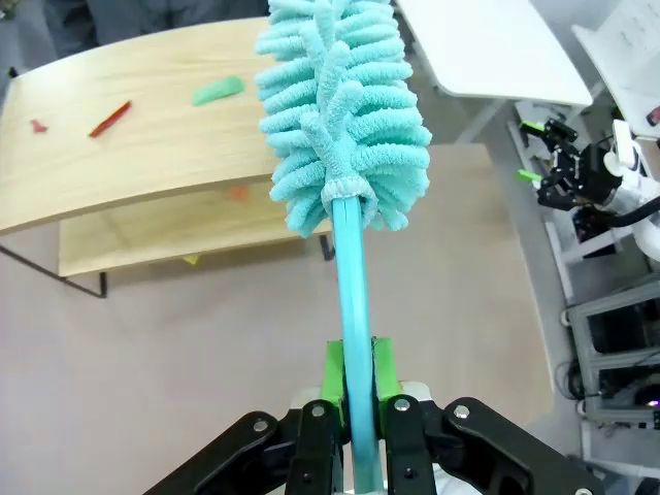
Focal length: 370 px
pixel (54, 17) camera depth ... 16.5in
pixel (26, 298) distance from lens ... 20.7in
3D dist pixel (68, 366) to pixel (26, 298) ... 6.3in
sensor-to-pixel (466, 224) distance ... 28.1in
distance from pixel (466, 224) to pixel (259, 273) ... 16.2in
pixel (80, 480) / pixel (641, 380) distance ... 97.9in
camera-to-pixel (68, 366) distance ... 20.3in
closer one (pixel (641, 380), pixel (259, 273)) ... pixel (259, 273)
